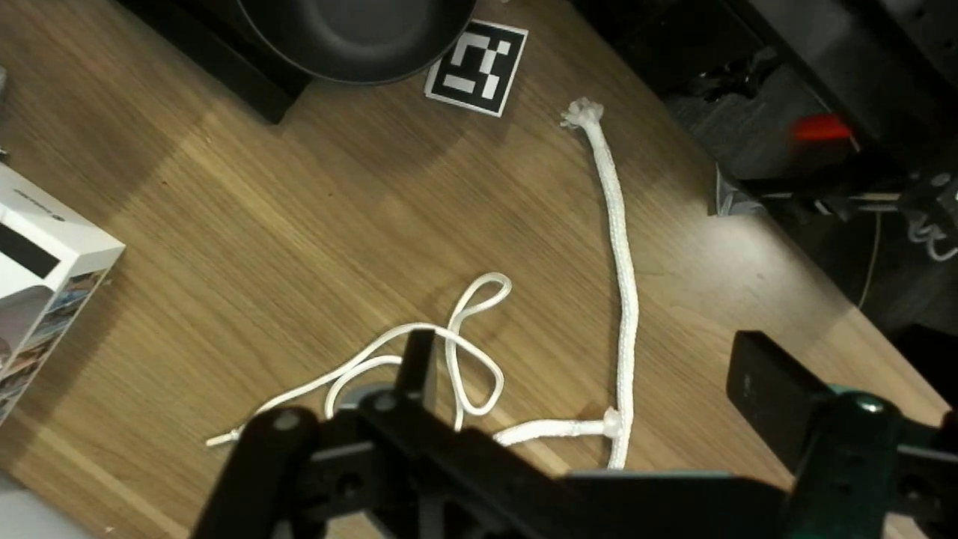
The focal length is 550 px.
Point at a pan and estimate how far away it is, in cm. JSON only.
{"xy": [363, 34], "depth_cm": 42.8}
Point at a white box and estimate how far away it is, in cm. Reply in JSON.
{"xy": [49, 254], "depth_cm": 39.5}
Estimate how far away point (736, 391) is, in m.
0.157
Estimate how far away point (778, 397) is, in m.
0.134
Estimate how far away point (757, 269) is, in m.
0.483
